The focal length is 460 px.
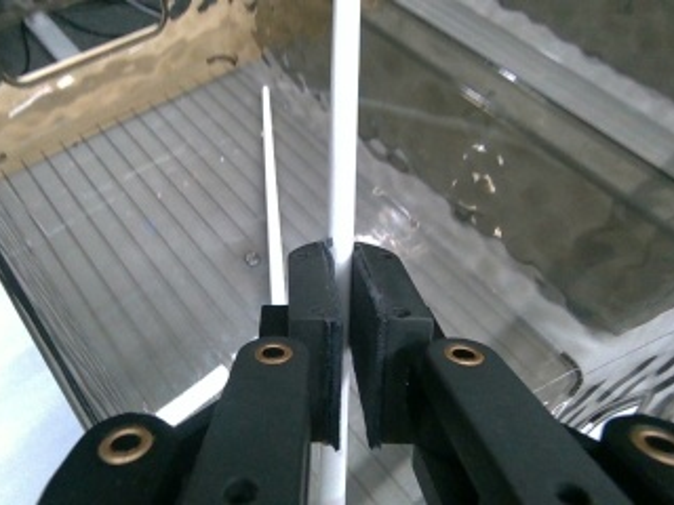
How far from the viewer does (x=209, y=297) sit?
0.633 ft

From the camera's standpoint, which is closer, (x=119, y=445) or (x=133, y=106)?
(x=119, y=445)

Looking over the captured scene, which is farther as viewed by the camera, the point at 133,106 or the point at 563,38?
the point at 563,38

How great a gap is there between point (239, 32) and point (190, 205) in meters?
0.11

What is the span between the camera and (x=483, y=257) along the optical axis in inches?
8.58

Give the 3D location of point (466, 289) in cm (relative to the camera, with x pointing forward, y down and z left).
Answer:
(21.1, 1.7, -5.8)

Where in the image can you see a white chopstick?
[342,116]

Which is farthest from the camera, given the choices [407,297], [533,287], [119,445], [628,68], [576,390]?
[628,68]

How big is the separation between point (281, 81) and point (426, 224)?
11.8 centimetres

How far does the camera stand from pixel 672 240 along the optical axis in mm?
163

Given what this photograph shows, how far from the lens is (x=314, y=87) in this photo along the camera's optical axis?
0.812 feet

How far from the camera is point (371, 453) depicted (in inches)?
6.56

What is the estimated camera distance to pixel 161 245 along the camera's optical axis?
20.3cm

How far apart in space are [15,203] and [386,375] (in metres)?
0.21

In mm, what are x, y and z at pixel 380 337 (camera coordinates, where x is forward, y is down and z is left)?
(79, 15, -7)

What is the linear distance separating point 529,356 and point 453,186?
0.261 feet

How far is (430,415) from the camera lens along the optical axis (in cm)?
7.2

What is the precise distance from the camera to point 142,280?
0.634 feet
